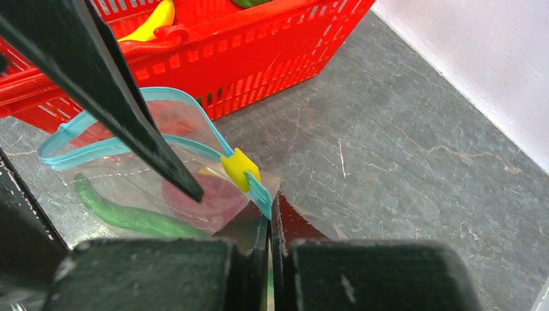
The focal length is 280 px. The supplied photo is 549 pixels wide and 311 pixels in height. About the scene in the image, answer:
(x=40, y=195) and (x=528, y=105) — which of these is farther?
(x=528, y=105)

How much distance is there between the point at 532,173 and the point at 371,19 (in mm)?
440

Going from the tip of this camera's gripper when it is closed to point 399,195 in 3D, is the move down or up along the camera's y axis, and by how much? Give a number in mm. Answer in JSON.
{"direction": "down", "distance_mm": 48}

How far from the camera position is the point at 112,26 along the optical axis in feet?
1.557

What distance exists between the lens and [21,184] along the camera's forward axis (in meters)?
0.376

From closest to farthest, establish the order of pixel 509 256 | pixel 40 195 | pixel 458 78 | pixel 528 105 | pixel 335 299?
1. pixel 335 299
2. pixel 40 195
3. pixel 509 256
4. pixel 528 105
5. pixel 458 78

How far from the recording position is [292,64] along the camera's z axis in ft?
1.319

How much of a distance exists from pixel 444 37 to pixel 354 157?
0.329 metres

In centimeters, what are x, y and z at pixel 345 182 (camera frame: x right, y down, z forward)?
(11.8, 4.2, 45.7)

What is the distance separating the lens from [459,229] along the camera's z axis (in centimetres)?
46.4

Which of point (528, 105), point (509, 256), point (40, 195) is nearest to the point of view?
point (40, 195)

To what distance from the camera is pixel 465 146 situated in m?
0.527

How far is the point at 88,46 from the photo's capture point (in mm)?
63

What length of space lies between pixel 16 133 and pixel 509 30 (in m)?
0.796

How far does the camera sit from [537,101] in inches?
19.73

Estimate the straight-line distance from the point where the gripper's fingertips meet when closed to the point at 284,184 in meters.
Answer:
0.291

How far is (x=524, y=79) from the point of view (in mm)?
499

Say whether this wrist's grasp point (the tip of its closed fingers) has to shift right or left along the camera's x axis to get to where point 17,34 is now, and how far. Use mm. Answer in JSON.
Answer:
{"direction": "left", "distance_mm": 48}

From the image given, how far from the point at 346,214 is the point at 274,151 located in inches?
5.93

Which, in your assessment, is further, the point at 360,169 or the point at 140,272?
the point at 360,169

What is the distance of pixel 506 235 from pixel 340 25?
0.453 m

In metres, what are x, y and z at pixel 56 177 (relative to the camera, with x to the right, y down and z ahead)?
(-0.300, 0.029, 0.383)

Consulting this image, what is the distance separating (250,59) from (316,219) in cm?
25.2

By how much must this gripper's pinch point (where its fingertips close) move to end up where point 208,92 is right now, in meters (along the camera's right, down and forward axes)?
(-0.078, -0.095, 0.196)

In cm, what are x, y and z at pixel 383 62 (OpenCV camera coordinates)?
(22.4, -19.1, 56.5)

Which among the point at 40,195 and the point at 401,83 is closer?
the point at 40,195

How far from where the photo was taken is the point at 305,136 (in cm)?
47.4
